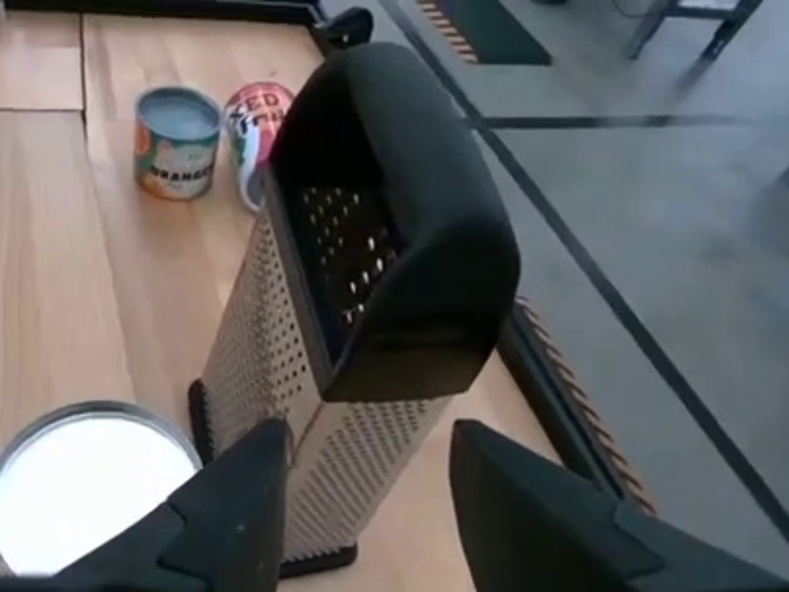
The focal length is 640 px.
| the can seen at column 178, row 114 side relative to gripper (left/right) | left |
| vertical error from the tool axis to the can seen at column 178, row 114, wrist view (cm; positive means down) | -5.6 |
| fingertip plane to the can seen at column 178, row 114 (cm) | 39.5 |
